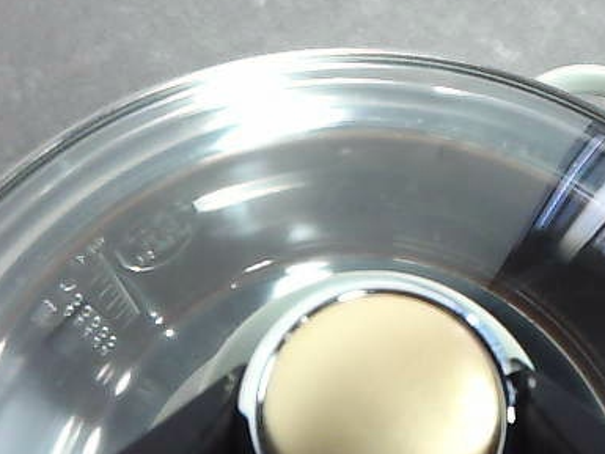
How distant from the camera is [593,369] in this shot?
21.8 cm

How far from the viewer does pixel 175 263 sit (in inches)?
8.59

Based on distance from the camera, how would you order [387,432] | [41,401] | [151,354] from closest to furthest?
[387,432] → [41,401] → [151,354]

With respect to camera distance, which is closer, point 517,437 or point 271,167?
point 517,437

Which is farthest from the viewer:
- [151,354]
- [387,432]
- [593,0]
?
[593,0]

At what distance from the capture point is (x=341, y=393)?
0.359 feet

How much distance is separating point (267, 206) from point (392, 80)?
0.054 meters

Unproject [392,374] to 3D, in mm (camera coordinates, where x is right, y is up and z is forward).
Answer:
(14, -23, 110)

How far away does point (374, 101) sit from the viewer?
21.5 cm

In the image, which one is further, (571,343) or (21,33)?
(21,33)

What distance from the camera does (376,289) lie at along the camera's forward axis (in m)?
0.117

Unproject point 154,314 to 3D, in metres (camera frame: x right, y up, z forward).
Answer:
(-0.044, -0.026, 0.218)

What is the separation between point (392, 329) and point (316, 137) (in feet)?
0.376

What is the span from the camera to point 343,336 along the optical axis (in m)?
0.113

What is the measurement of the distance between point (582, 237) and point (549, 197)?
1.6cm

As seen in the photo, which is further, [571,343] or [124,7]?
[124,7]

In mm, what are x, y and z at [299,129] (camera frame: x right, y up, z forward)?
(-1, 29, 218)

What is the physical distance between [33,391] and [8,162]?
203 millimetres

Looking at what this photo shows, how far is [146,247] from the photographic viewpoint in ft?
0.698

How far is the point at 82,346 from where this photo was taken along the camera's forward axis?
20.5cm

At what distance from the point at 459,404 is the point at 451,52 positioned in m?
0.316

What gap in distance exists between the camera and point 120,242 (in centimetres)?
20.8

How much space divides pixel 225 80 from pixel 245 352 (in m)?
0.104
